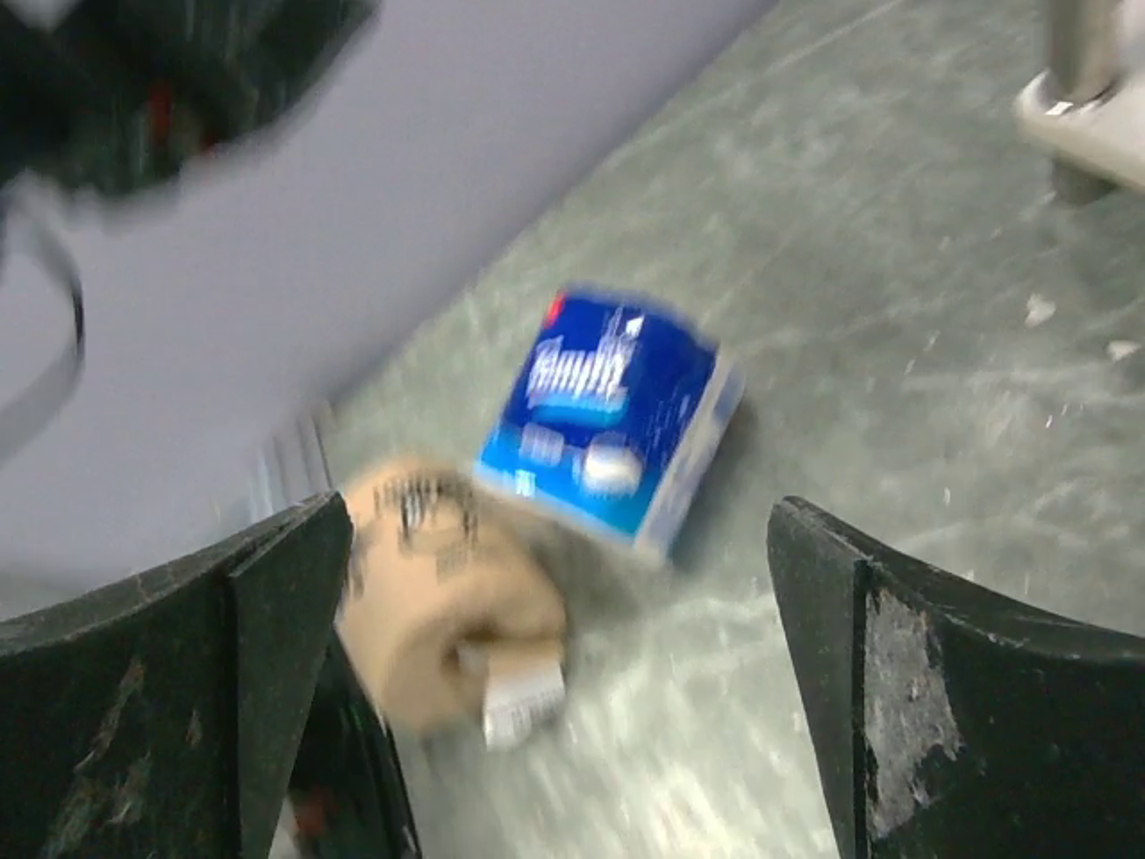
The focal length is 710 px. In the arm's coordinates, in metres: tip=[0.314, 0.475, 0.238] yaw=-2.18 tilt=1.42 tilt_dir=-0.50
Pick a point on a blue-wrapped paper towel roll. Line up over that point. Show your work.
Blue-wrapped paper towel roll: pixel (621, 403)
Spot straight below the gripper: (858, 664)
Gap right in the image: about -0.062 m
Gap up in the image: about 0.106 m
Image right, in the arm's axes = (cos(yaw), sin(yaw)) = (cos(-2.18), sin(-2.18)) = (-0.572, -0.820)
Image up, in the arm's axes = (-sin(yaw), cos(yaw)) = (0.820, -0.572)
Move = gap right * image right + gap up * image up = -0.062 * (-0.572, -0.820) + 0.106 * (0.820, -0.572) = (0.122, -0.010) m
Goal = tip + move = (0.314, 0.475) + (0.122, -0.010) = (0.436, 0.465) m
Distance to move = sqrt(0.122^2 + (-0.010)^2) = 0.122 m
Already lined up (within 0.02 m)? 0.122 >= 0.02, so no
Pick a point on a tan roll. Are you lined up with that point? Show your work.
Tan roll: pixel (442, 589)
Spot straight below the gripper: (858, 664)
Gap right in the image: about -0.163 m
Gap up in the image: about 0.035 m
Image right, in the arm's axes = (cos(yaw), sin(yaw)) = (cos(-2.18), sin(-2.18)) = (-0.572, -0.820)
Image up, in the arm's axes = (-sin(yaw), cos(yaw)) = (0.820, -0.572)
Move = gap right * image right + gap up * image up = -0.163 * (-0.572, -0.820) + 0.035 * (0.820, -0.572) = (0.122, 0.114) m
Goal = tip + move = (0.314, 0.475) + (0.122, 0.114) = (0.436, 0.589) m
Distance to move = sqrt(0.122^2 + 0.114^2) = 0.167 m
Lined up (within 0.02 m)? 0.167 >= 0.02, so no
